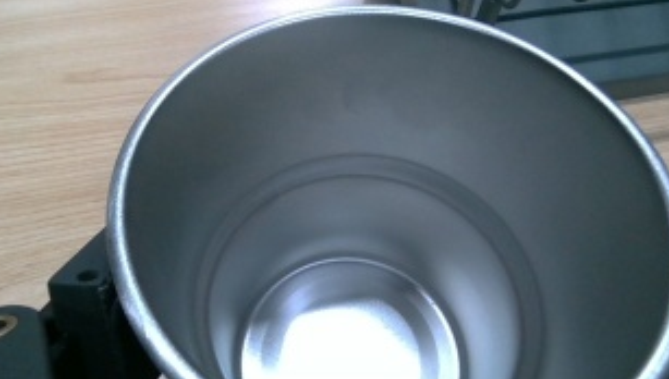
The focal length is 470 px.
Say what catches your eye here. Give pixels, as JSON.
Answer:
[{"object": "empty cup", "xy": [393, 221]}]

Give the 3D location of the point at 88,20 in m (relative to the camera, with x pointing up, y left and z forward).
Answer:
(0.080, 0.116, 0.223)

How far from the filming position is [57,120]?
0.19 metres

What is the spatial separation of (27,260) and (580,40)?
222 millimetres

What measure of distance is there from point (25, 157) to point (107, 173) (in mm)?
33

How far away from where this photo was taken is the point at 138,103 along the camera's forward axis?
0.19 metres

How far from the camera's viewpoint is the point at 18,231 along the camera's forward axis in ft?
0.51

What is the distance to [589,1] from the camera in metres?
0.20

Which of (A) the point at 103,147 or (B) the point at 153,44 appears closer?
(A) the point at 103,147

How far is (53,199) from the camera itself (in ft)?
0.54

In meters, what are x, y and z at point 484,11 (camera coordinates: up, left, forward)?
(0.062, -0.052, 0.169)

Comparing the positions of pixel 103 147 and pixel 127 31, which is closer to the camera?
pixel 103 147

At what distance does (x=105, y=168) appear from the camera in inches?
6.82

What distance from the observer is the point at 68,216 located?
16.1 centimetres

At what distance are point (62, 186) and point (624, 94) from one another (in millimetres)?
228

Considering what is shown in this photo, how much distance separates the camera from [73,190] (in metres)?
0.17

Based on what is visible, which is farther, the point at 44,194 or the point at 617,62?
the point at 617,62

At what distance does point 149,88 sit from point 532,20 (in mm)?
160
